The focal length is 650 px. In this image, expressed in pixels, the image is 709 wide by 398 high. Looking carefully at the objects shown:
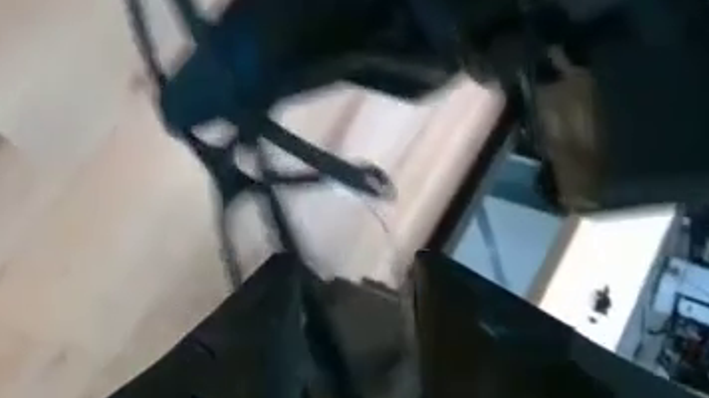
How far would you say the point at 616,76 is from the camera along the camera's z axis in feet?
0.549

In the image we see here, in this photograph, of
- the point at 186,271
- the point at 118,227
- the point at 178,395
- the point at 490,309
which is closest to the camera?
the point at 178,395

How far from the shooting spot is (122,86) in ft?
0.897

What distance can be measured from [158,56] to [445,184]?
337mm

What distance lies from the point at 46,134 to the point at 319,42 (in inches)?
5.83

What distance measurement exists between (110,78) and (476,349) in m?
0.234

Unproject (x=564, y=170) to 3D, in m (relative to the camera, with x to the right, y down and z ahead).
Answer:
(0.056, -0.008, 0.180)

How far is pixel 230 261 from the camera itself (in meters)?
0.369

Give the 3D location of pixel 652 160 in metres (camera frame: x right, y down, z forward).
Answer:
(0.074, -0.010, 0.170)

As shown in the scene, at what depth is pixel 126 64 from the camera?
27.2 centimetres

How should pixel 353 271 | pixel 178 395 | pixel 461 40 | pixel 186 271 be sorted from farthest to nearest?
pixel 353 271 > pixel 186 271 > pixel 461 40 > pixel 178 395

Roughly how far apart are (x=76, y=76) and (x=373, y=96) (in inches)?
8.81

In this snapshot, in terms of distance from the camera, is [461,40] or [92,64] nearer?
[461,40]

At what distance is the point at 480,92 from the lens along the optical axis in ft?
1.880

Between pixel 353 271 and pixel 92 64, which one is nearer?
pixel 92 64

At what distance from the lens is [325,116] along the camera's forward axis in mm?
402

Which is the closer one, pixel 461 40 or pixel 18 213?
pixel 461 40

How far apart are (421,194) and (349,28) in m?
0.385

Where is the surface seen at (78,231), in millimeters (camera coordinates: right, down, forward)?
(-123, 15, 278)

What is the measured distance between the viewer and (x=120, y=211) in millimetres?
294

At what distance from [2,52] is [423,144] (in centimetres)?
34.3

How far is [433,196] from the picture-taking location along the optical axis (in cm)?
55.7

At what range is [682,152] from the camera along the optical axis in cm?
16.9
